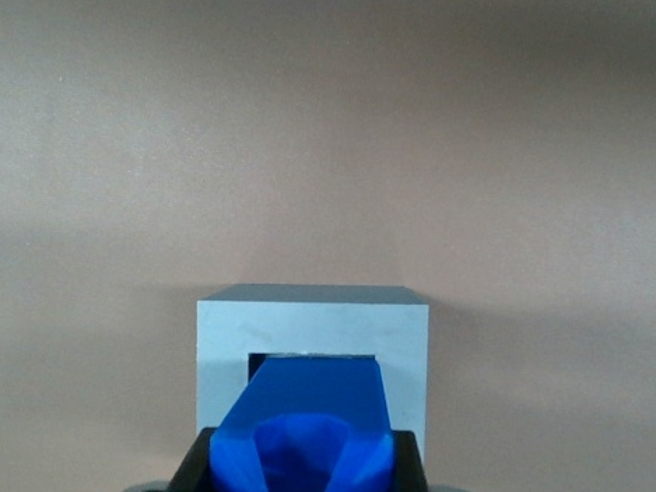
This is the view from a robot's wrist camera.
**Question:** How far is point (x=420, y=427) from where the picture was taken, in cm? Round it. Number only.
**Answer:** 21

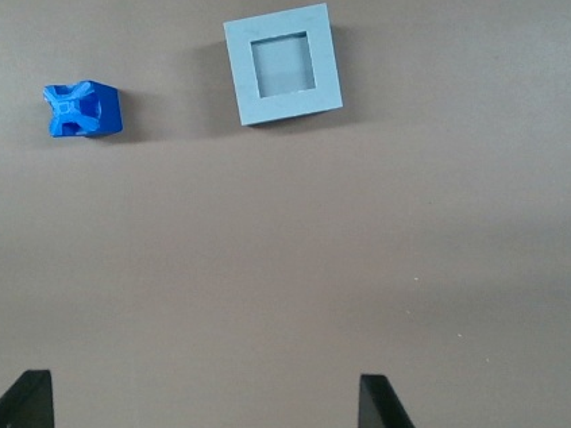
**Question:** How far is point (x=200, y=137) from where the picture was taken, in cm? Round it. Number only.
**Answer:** 53

